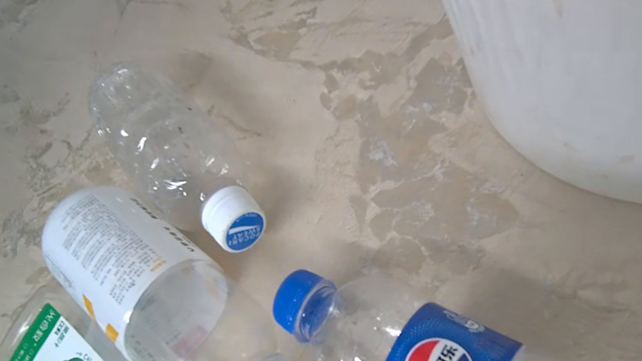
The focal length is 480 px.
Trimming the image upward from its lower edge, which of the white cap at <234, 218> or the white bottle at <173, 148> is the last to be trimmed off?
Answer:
the white bottle
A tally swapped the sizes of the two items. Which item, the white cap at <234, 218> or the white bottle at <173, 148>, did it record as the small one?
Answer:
the white bottle
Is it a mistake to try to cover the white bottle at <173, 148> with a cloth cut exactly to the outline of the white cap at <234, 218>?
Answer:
yes
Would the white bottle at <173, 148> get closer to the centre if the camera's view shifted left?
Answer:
yes
